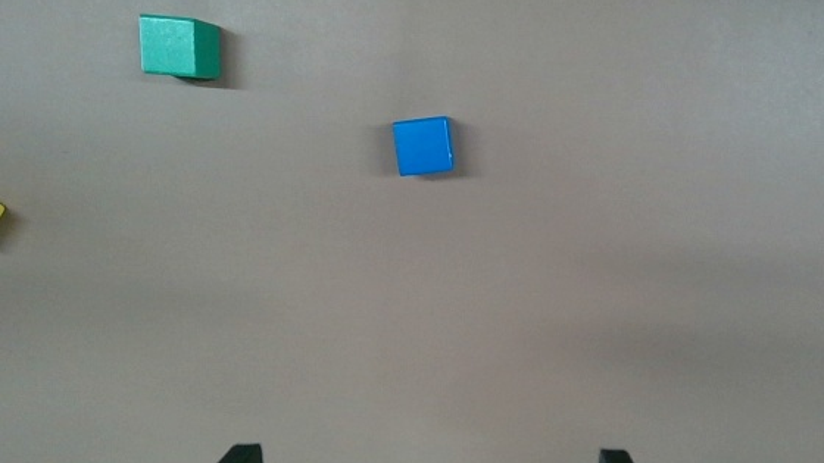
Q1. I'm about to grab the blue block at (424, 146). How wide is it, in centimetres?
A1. 5.4

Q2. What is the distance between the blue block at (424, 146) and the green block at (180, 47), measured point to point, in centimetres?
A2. 23.0

